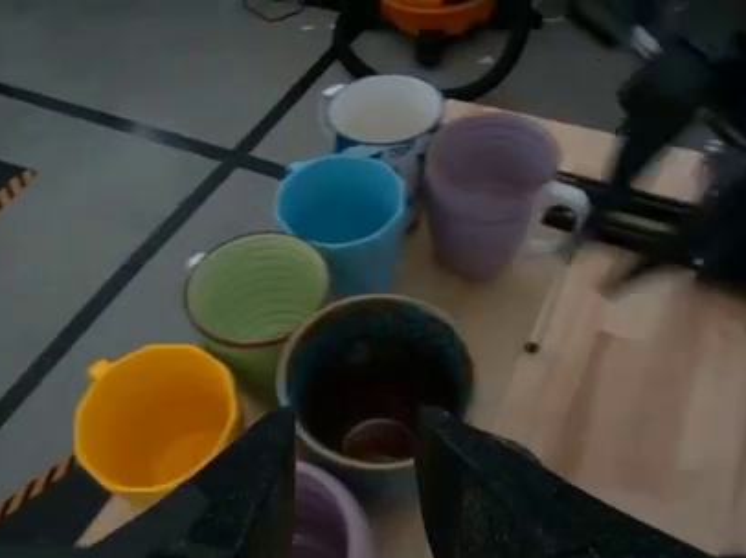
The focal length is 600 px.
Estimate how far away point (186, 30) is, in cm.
275.2
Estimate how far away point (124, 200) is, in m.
2.100
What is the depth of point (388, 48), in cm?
245.2
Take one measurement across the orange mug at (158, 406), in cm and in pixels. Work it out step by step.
Actual size ≈ 8.7 cm
Edges: (88, 470), (212, 358)
Size in pixels = √((212 − 88)² + (470 − 358)²) = 167 px
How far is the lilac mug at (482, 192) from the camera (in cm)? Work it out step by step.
Actual size ≈ 9.4 cm
Edges: (430, 223), (557, 149)
Size in pixels = √((557 − 430)² + (223 − 149)²) = 147 px
Distance from the camera = focal length × actual size / size in pixels = 600 × 9.4 / 147 = 38.4 cm
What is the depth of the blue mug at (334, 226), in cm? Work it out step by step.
Actual size ≈ 8.2 cm
Edges: (280, 226), (405, 226)
Size in pixels = 405 − 280 = 125 px
Distance from the camera = focal length × actual size / size in pixels = 600 × 8.2 / 125 = 39.4 cm
